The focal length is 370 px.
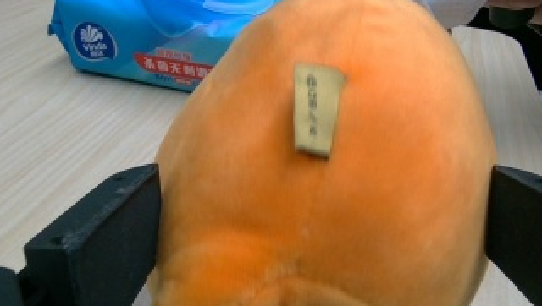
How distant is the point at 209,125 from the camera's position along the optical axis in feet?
0.276

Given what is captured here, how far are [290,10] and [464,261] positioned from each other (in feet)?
0.231

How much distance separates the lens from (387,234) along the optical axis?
2.83 inches

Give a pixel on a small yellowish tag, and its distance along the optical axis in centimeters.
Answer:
[317,107], 7.5 centimeters

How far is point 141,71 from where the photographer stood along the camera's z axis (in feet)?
0.886

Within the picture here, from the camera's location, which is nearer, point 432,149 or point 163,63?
point 432,149

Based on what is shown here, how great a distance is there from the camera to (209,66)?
25.1cm

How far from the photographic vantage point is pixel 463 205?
0.079 metres

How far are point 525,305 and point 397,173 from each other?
14.4 cm

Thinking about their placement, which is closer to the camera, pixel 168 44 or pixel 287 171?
pixel 287 171

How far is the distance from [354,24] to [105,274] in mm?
72

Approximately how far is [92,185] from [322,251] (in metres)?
0.174

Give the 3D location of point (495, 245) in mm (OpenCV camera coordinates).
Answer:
(55, 23, 86)

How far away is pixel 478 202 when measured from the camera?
0.274ft

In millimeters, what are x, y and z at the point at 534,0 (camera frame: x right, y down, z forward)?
(142, -82, 190)

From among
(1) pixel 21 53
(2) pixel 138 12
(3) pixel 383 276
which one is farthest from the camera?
(1) pixel 21 53

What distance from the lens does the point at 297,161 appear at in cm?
7.5

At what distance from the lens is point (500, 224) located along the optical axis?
85 mm
